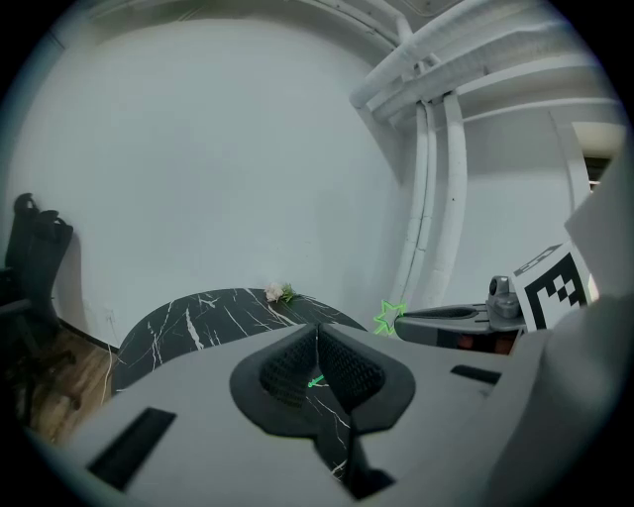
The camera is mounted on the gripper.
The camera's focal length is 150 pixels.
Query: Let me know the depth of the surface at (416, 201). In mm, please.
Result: 728mm
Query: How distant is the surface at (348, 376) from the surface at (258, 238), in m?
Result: 0.772m
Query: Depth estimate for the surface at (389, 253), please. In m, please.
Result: 1.150m
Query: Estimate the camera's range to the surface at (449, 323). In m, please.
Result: 0.109m
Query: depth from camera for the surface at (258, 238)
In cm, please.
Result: 75.3cm
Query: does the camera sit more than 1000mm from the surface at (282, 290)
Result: no
